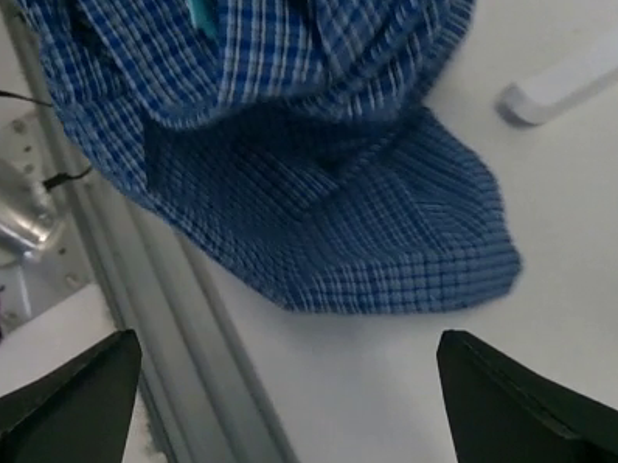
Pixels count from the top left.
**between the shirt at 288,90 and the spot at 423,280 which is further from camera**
Comparing the spot at 423,280 and the shirt at 288,90, the more distant object is the spot at 423,280.

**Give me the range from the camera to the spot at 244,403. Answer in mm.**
In camera coordinates, the spot at 244,403 has a depth of 427 mm.

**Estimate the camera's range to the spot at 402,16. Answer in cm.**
Seen from the camera, the spot at 402,16 lies at a depth of 20.1 cm.

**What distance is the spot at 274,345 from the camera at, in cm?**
The camera sees the spot at 274,345 at a depth of 43.1 cm.

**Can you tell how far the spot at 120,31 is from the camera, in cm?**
The depth of the spot at 120,31 is 21.4 cm.

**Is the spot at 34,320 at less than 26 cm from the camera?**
No

